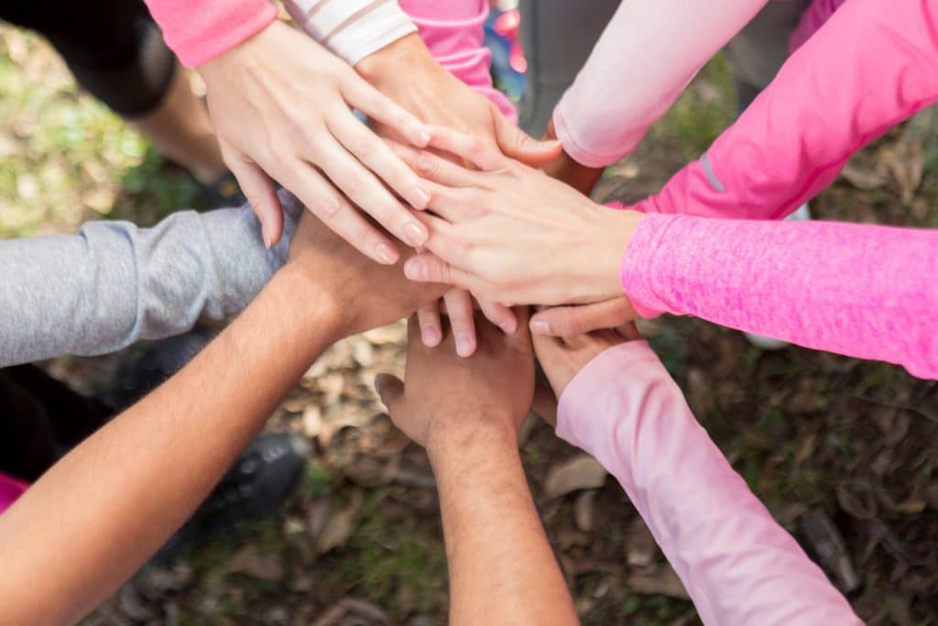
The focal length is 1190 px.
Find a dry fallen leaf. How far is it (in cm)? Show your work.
Pixel: (657, 581)
Endpoints: (628, 575), (690, 596)
Apparent size = √((690 - 628)² + (596 - 575)²) = 65 px
Actual size ≈ 7.0 cm
Distance from the camera = focal length · actual size / apparent size = 1190 · 7.0 / 65 = 128.2 cm
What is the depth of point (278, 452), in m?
1.302
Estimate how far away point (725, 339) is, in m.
1.379
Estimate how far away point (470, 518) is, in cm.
94.4
